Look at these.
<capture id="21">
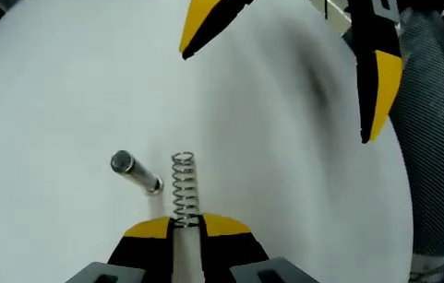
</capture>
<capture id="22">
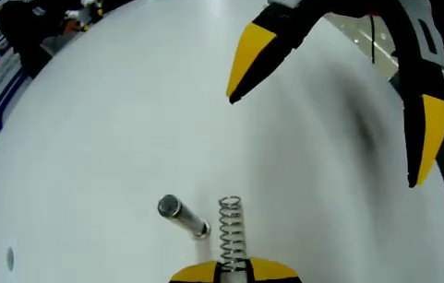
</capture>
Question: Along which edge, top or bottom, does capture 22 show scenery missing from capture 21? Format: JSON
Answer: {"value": "top"}

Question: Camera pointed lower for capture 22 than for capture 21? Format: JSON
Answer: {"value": "no"}

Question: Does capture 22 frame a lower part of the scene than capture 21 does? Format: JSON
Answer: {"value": "no"}

